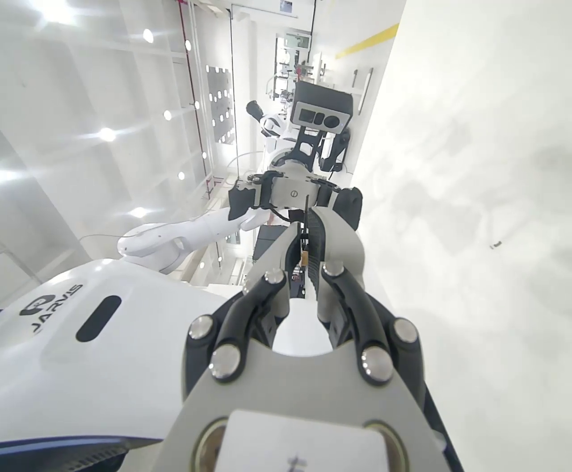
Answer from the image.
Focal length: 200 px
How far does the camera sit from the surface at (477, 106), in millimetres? 244
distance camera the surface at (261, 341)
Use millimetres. 77
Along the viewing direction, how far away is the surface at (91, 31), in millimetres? 3410
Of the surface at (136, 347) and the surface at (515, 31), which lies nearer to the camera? surface at (515, 31)
